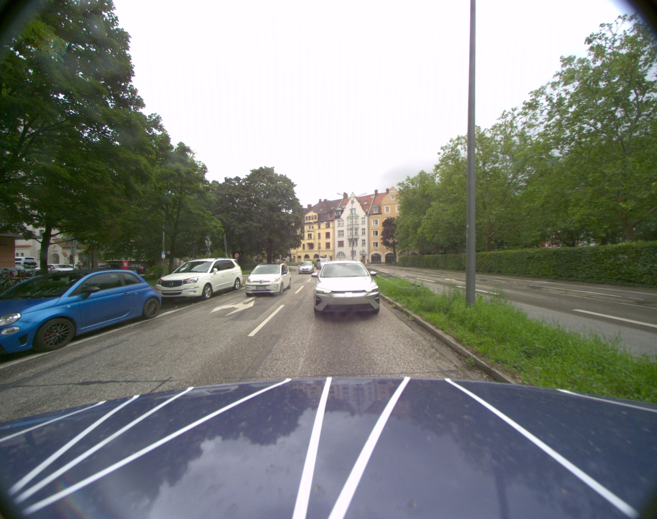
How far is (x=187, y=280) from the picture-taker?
9127 millimetres

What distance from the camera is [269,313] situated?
24.7 feet

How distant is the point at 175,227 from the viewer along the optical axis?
1710cm

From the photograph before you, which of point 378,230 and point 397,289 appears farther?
point 378,230

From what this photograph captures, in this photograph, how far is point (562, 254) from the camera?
13243 mm

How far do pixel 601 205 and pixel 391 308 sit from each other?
15.1 m

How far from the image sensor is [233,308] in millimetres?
8480

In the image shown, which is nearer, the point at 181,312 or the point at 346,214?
the point at 181,312

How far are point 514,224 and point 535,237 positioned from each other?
16564 millimetres

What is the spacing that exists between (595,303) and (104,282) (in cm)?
1596

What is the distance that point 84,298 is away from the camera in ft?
15.6

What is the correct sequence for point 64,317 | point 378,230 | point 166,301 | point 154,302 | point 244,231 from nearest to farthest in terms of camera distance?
point 64,317, point 154,302, point 166,301, point 244,231, point 378,230

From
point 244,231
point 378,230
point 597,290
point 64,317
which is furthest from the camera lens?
point 378,230

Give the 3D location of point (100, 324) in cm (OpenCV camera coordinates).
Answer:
(-511, 138, 514)

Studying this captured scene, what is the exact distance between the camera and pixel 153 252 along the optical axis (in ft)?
123

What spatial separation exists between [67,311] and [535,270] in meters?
21.4

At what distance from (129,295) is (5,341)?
7.42 ft

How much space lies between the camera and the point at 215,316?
7.26m

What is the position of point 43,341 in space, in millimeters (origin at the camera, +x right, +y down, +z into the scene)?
(-5118, 1422, 4127)

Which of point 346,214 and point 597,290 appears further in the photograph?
point 346,214

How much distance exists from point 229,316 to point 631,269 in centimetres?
1703

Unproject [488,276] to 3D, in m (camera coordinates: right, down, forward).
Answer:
(12.35, 1.13, 18.00)

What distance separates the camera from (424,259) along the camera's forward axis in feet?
107
